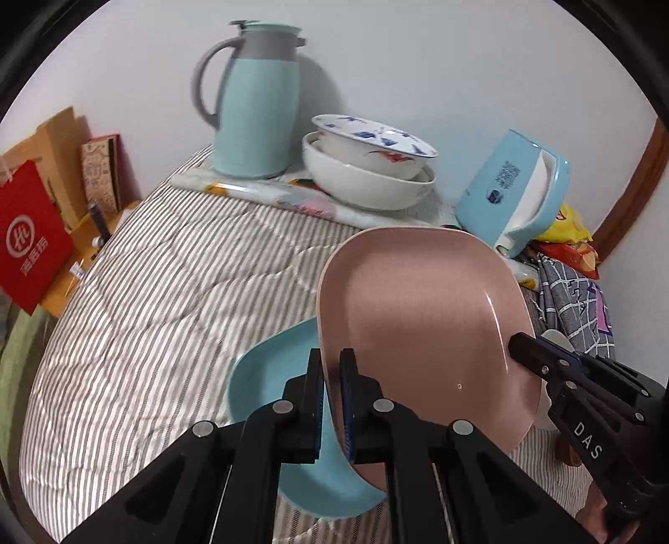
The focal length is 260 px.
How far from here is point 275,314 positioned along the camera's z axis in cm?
23.5

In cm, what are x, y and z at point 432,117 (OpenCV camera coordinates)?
(17.6, -30.1, 34.6)

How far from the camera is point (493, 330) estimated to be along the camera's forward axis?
15.7 cm

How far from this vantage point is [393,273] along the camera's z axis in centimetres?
16.0

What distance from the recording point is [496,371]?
0.480 feet

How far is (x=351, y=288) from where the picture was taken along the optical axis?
15.0cm

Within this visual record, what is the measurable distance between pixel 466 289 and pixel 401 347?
0.220ft

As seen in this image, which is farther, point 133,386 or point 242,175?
point 242,175

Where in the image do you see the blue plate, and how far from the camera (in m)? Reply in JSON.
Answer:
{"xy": [268, 376], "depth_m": 0.178}

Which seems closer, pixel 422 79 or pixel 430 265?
pixel 430 265

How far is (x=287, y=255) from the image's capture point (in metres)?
0.279

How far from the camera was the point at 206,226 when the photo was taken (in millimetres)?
280

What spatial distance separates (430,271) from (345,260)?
62 mm

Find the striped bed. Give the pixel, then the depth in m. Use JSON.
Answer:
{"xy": [159, 293], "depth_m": 0.219}

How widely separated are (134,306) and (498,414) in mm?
325

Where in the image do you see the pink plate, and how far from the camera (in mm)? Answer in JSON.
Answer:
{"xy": [422, 317], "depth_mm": 159}

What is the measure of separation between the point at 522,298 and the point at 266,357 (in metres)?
0.189

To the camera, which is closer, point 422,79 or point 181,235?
point 181,235

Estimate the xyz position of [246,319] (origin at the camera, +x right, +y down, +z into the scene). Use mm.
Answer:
(-77, 26, 226)

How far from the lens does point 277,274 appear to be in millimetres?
263
